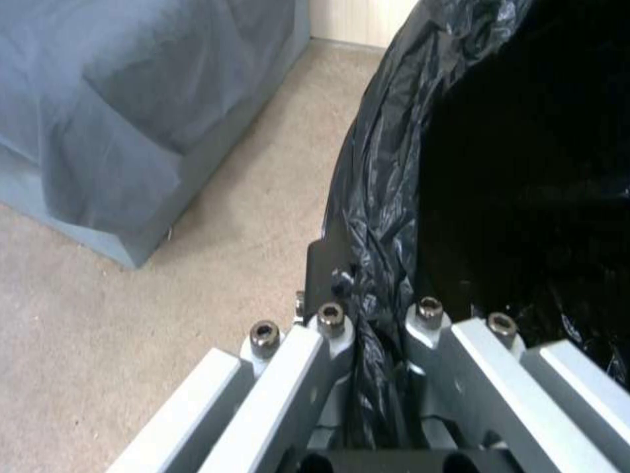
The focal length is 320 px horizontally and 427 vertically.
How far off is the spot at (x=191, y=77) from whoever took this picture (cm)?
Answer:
53.5cm
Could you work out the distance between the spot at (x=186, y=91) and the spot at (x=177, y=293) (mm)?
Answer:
259mm
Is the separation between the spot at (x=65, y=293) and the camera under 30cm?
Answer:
no
